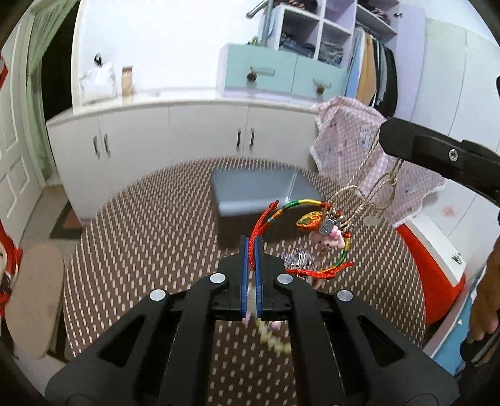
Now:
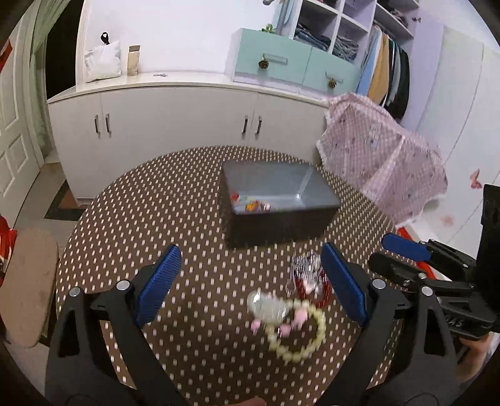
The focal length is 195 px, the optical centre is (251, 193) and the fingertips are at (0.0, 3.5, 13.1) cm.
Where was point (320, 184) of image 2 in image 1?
[305, 186]
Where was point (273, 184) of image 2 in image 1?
[261, 189]
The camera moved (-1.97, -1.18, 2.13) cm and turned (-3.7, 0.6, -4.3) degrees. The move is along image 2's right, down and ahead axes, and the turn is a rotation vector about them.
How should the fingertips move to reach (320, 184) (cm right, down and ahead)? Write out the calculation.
Same point in image 1: (305, 186)
Lens distortion: too large to triangulate
Depth ≈ 26.9 cm
Right of the camera ≈ 10.0 cm
Down from the camera ≈ -1.3 cm
From the fingertips = (right, down, depth) - fingertips = (10.0, -1.3, 26.9) - (0.0, 3.5, 13.1) = (10.0, -4.8, 13.8) cm
Would closing now pinch that exact spot? no
